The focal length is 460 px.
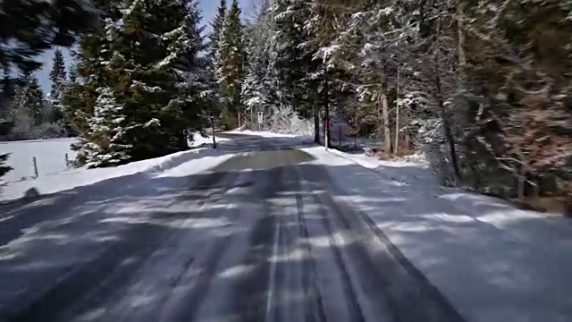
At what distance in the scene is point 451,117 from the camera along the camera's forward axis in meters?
10.2

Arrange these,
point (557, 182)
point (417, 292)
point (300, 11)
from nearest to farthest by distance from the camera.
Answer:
1. point (417, 292)
2. point (557, 182)
3. point (300, 11)

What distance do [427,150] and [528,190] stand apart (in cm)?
401

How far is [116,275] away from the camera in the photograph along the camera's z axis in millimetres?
4848

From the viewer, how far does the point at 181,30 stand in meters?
22.2

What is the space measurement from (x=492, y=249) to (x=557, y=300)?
4.95ft

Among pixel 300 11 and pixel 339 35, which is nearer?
pixel 339 35

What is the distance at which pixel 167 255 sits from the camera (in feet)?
18.2

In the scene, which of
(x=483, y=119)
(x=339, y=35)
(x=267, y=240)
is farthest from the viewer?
(x=339, y=35)

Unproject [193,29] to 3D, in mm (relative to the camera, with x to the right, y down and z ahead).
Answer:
(-5146, -7333, 25766)

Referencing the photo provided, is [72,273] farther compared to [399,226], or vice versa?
[399,226]

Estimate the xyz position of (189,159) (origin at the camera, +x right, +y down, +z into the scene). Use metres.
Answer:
(-4.15, -0.06, 19.84)

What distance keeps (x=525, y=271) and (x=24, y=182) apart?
1375 centimetres

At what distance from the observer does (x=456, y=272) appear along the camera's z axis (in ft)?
15.6

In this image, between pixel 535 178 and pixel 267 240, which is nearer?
pixel 267 240

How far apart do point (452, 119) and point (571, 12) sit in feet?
14.0

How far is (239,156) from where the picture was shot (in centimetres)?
2119

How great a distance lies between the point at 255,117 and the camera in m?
62.8

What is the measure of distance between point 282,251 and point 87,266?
2237 millimetres

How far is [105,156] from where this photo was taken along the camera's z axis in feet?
64.1

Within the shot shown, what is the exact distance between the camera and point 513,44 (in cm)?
764

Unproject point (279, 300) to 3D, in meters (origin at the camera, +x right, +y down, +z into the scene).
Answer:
(-0.06, 1.24, 4.12)

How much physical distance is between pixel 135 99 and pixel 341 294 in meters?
17.8
